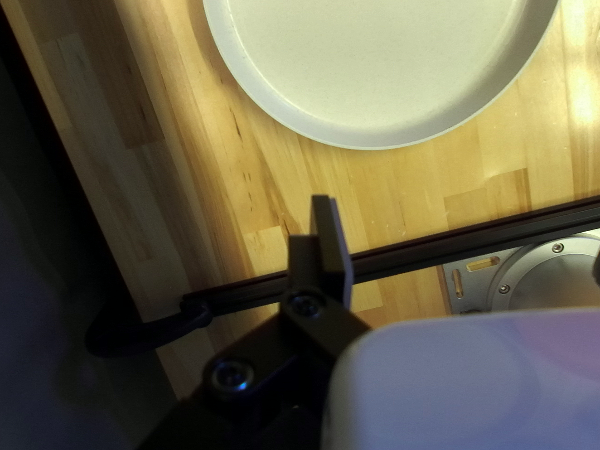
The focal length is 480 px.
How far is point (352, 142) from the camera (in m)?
0.375
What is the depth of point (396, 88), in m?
0.371
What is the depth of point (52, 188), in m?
0.485
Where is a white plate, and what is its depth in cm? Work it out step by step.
Pixel: (374, 48)
Edges: (221, 54), (531, 54)
Size in the image = 531 - 221 = 310 px
Actual size: about 22.5 cm
Distance from the camera = focal length * actual size / size in the image = 480 * 22.5 / 310 = 34.8 cm
